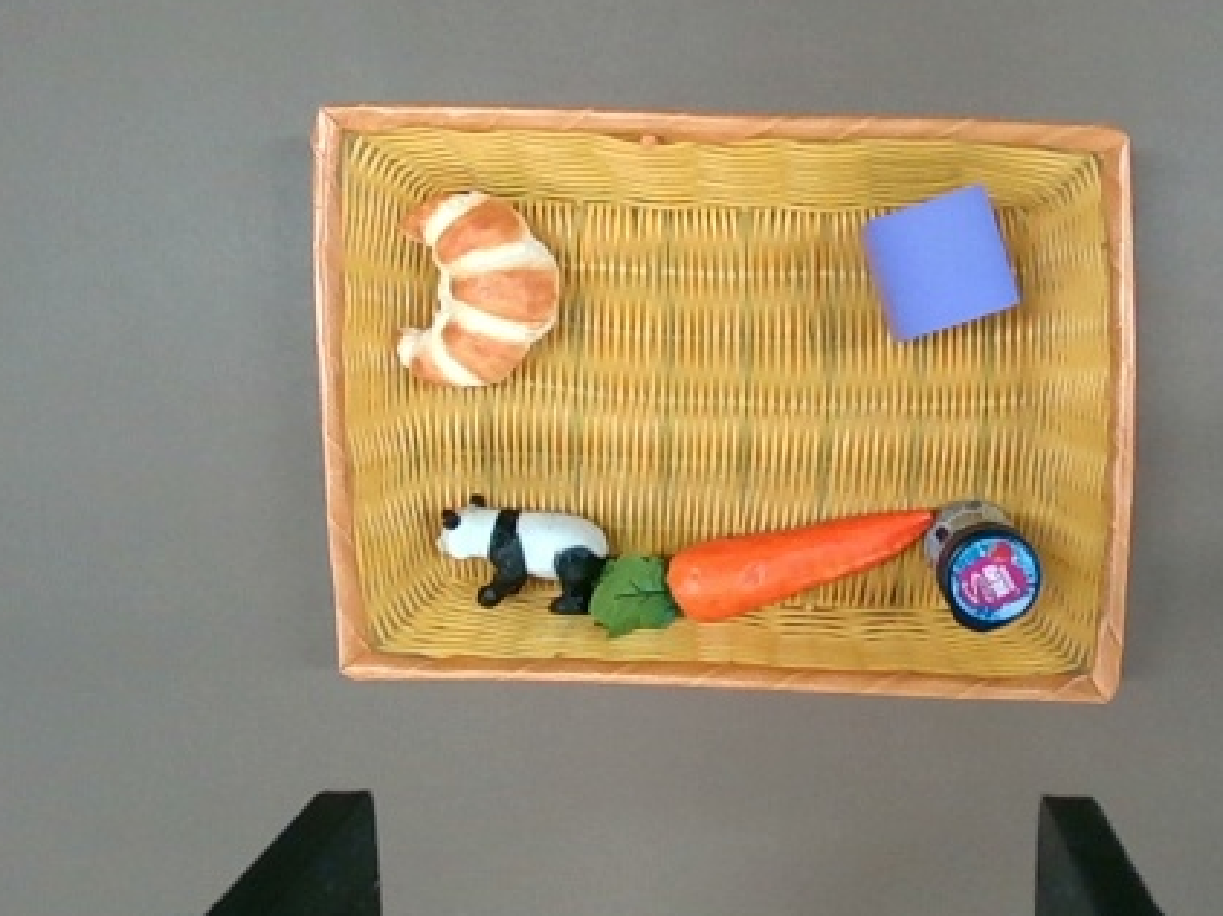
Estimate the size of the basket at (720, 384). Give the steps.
Real size ≈ 39.8 cm
Edges: (322, 393), (1130, 412)
Size in pixels = √((1130 − 322)² + (412 − 393)²) = 808 px
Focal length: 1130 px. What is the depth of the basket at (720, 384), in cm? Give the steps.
Distance = focal length × real size ÷ size in pixels = 1130 × 39.8 ÷ 808 = 55.7 cm
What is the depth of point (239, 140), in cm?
60.4
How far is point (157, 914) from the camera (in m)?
0.649
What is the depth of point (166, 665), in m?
0.634
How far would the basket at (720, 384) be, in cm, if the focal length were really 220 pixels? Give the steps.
Distance = focal length × real size ÷ size in pixels = 220 × 39.8 ÷ 808 = 10.8 cm
